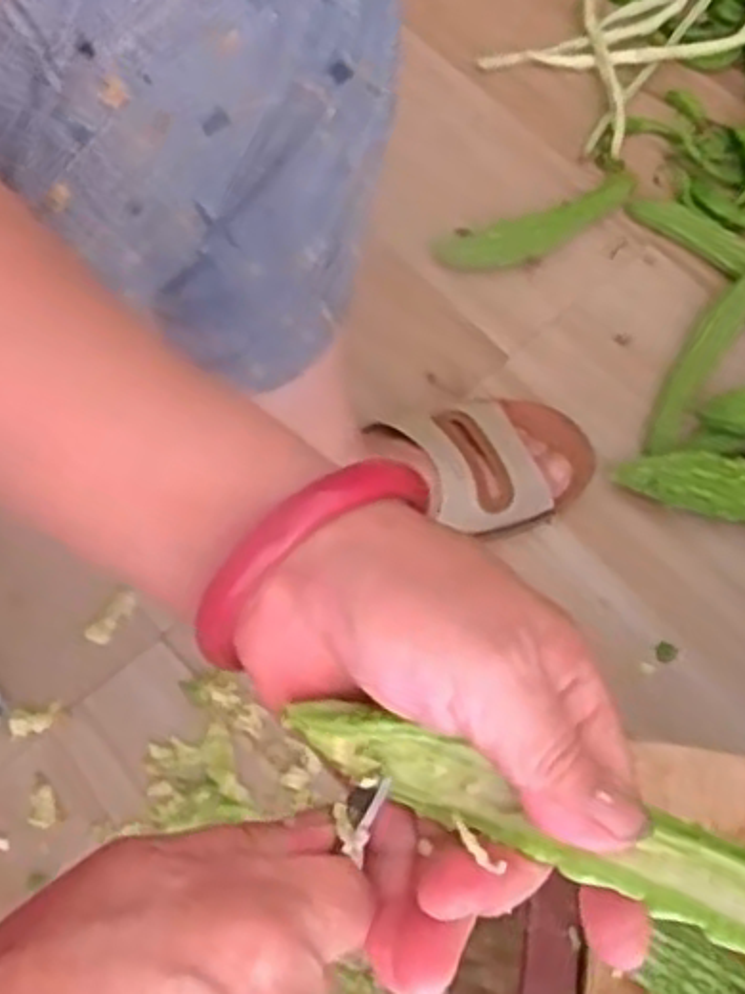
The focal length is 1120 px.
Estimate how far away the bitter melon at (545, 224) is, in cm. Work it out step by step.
Edges: (433, 256), (634, 183)
Real span ≈ 15.8 cm
Span in pixels = sqrt((634 - 433)^2 + (256 - 183)^2) = 214 px
Distance = focal length * real span / span in pixels = 1120 * 15.8 / 214 = 82.7 cm
